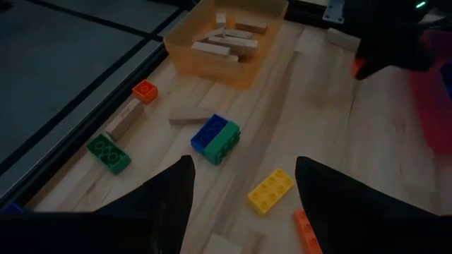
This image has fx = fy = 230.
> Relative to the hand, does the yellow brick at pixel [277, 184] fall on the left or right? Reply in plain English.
Right, as far as I can tell.
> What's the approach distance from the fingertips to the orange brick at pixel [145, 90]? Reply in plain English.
I'd say 31.3 centimeters.
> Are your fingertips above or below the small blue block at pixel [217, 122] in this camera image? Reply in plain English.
In the camera image, the fingertips are below the small blue block at pixel [217, 122].
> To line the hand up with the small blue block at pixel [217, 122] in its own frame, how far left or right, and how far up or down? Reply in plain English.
It's 2.8 centimeters to the left and 6.0 centimeters down.
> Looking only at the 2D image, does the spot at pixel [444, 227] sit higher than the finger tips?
No.
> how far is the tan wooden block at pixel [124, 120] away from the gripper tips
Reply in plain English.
I'd put it at 31.9 centimeters.
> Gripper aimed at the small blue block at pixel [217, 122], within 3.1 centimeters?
No
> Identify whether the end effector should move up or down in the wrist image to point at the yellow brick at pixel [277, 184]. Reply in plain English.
That's a move down.
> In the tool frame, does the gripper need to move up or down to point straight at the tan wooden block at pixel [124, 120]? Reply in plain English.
For pointing at the tan wooden block at pixel [124, 120], the required vertical shift in the gripper frame is down.
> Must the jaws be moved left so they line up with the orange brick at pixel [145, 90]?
Yes
